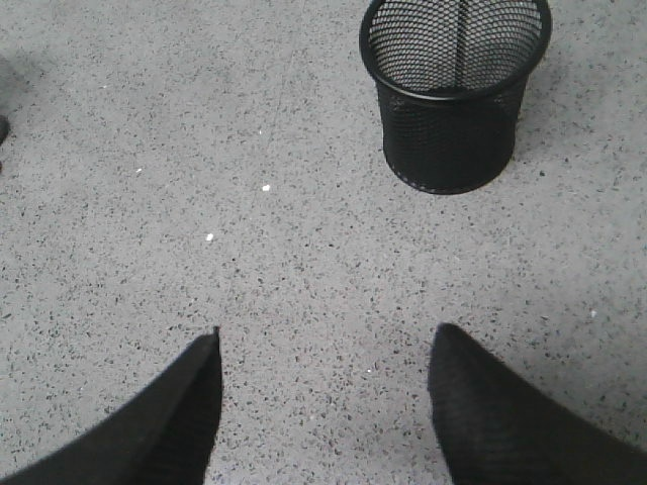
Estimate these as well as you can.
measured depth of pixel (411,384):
26.5 cm
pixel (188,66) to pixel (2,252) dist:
19.4 cm
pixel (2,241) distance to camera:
35.7 cm
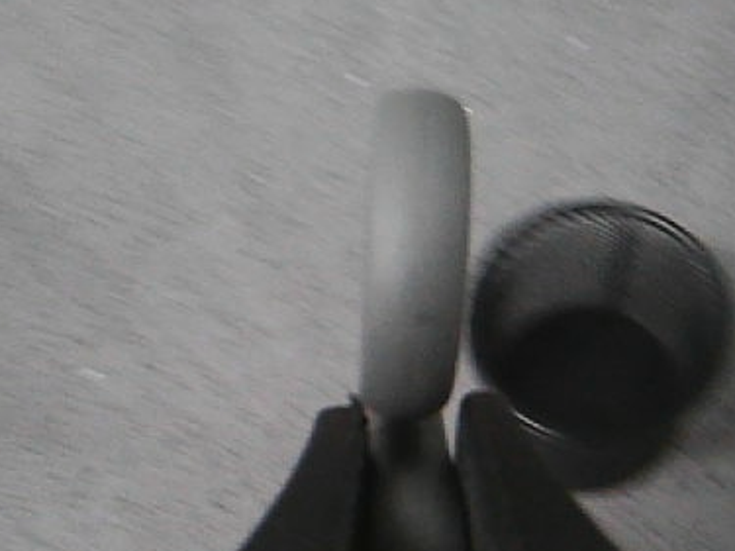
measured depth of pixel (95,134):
50.5 cm
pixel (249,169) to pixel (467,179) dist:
39.4 cm
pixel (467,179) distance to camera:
9.6 cm
